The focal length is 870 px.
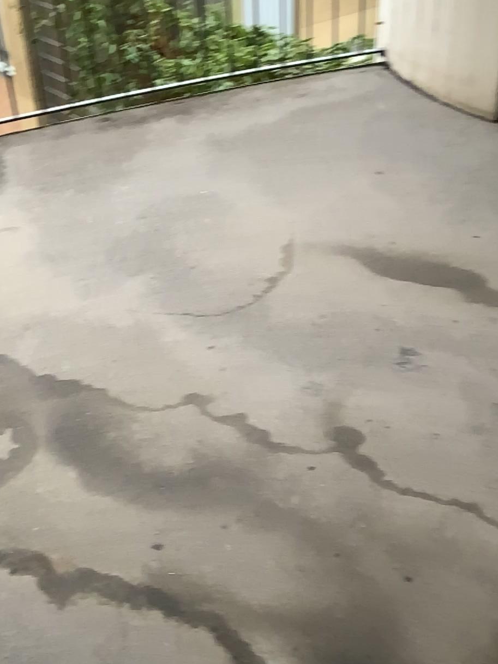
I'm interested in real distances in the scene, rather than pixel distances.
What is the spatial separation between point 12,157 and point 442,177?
1673 millimetres

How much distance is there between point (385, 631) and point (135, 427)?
0.76 meters

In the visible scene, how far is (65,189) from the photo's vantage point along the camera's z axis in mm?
3149

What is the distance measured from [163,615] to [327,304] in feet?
3.66

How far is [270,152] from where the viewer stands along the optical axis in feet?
11.1

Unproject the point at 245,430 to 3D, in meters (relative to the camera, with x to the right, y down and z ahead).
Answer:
(-0.01, 0.23, 2.04)

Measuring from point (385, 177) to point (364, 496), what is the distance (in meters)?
1.59

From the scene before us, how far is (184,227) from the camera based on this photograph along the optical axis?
114 inches

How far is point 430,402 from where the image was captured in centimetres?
211

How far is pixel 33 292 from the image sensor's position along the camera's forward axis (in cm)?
257

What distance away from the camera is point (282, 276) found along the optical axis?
2.61m

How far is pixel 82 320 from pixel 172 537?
2.82 feet

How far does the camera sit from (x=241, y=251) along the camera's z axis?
2.74 meters

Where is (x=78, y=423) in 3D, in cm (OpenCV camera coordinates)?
(-41, 22, 207)

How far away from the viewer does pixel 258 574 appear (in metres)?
1.69

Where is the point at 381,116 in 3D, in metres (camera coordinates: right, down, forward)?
(0.55, -0.90, 3.64)

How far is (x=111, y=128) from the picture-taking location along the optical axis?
3672mm
